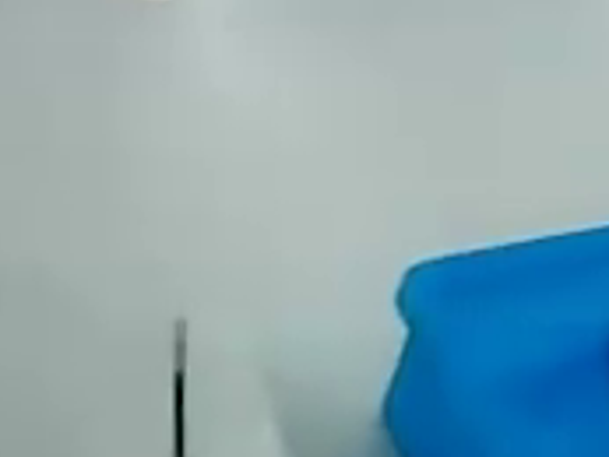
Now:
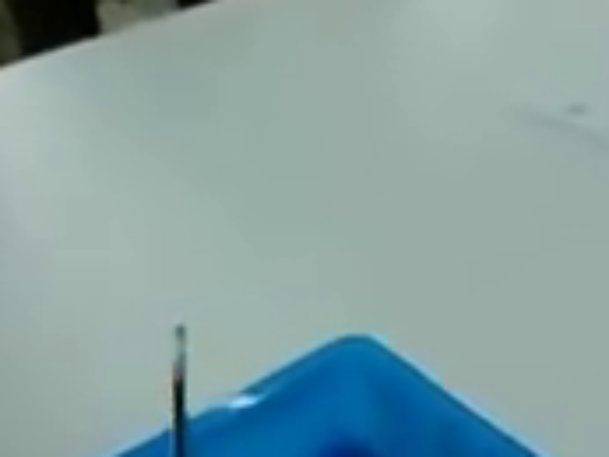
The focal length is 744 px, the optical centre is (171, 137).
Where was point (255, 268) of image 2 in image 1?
[537, 134]
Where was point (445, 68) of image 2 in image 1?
out of view
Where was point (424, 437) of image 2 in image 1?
out of view
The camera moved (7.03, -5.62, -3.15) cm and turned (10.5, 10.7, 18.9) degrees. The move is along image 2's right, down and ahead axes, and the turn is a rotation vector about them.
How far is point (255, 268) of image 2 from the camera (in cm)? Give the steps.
Same point in image 1: (537, 134)
Lens distortion: too large to triangulate
Depth by eye ≈ 38.8 cm
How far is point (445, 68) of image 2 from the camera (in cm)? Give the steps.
Same point in image 1: out of view, so can't triangulate
Depth by eye ≈ 59.0 cm
